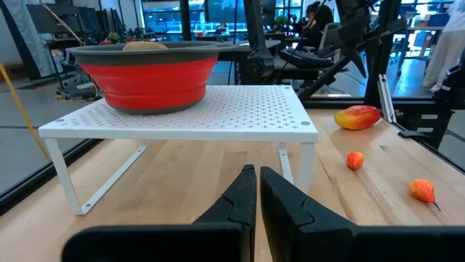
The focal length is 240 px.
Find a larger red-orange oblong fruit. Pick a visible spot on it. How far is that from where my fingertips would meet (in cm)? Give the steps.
Where the fingertips would meet: at (256, 174), depth: about 11.0 cm
Larger red-orange oblong fruit: at (357, 117), depth: about 56.2 cm
Forward = object depth - fingertip depth = 56.2 - 11.0 = 45.2 cm
Right of the fingertips: about 28.6 cm
Down from the fingertips: about -5.8 cm
Distance = sqrt(forward^2 + right^2 + down^2) = sqrt(45.2^2 + 28.6^2 + (-5.8)^2) = 53.8 cm
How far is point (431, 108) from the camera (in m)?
0.700
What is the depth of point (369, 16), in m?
0.506
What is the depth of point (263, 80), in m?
0.747
